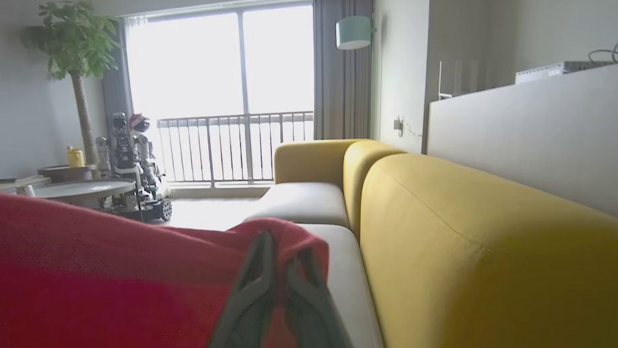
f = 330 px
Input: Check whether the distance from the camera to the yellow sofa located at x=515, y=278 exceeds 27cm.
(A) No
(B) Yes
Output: B
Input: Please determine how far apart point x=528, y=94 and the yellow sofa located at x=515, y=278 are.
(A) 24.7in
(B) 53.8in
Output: A
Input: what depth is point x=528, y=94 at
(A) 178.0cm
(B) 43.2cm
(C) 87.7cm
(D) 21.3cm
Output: C
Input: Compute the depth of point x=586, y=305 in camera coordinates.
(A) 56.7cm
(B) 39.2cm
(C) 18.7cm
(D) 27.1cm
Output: B
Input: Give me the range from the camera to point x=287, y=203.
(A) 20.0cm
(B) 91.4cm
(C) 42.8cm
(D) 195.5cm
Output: D
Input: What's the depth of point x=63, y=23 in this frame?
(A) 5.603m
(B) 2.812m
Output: B
